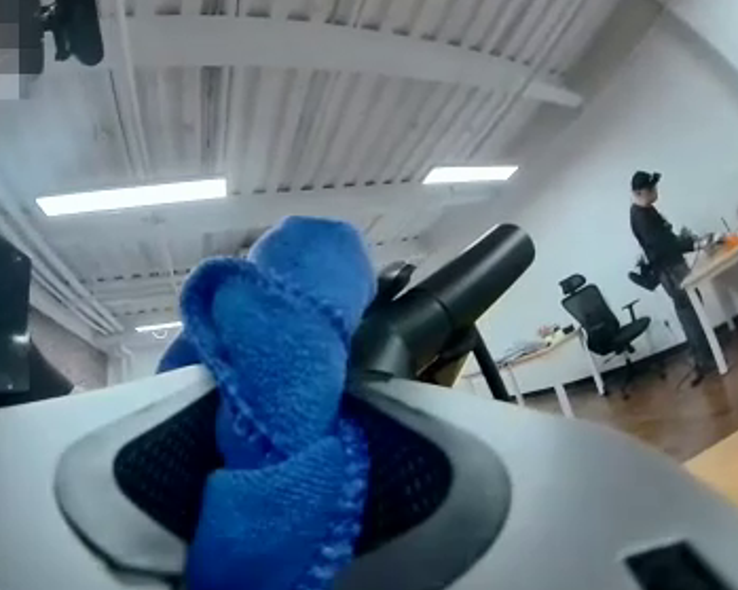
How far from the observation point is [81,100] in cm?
118.3

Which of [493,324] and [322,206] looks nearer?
[322,206]

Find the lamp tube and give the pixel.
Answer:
(447, 288)

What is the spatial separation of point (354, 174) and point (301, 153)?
76.7 centimetres

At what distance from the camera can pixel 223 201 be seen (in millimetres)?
2678

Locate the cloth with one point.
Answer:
(284, 457)

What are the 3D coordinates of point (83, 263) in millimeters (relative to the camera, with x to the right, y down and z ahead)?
(-3220, -173, 2733)

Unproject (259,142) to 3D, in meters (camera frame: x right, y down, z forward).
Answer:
(-0.851, -1.202, 2.219)

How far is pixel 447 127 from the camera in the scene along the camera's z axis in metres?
2.96

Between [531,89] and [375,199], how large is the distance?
188.5 centimetres

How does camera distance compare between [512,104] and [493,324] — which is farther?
[493,324]

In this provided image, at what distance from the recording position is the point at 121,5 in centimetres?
64.7

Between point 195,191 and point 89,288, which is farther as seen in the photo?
point 89,288

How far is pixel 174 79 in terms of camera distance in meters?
1.39

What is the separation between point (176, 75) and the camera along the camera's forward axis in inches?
53.76

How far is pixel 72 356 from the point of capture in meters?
3.13

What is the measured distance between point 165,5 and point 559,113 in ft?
12.86

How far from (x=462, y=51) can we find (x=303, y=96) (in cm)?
128.9

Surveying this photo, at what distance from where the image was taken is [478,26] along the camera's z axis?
73.88 inches
